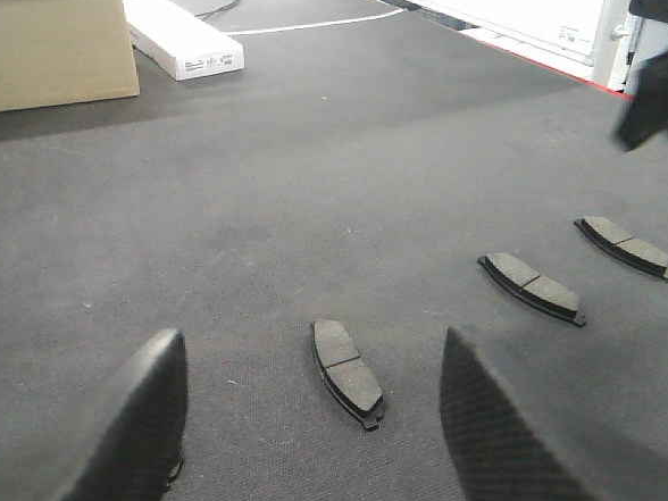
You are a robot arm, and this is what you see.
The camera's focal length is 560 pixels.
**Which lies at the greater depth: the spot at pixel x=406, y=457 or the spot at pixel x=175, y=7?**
the spot at pixel x=175, y=7

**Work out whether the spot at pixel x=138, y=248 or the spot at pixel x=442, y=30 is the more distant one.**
the spot at pixel x=442, y=30

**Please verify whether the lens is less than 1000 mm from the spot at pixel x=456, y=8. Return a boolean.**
false

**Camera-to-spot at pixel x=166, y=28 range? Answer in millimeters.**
~1149 mm

